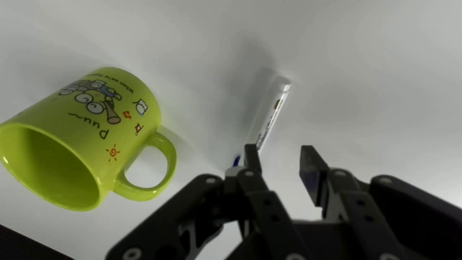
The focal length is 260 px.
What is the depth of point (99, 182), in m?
0.185
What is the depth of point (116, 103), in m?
0.213
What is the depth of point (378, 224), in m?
0.086
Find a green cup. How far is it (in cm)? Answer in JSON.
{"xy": [90, 139], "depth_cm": 18.4}
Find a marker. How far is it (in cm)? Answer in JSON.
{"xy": [266, 117], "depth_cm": 23.7}
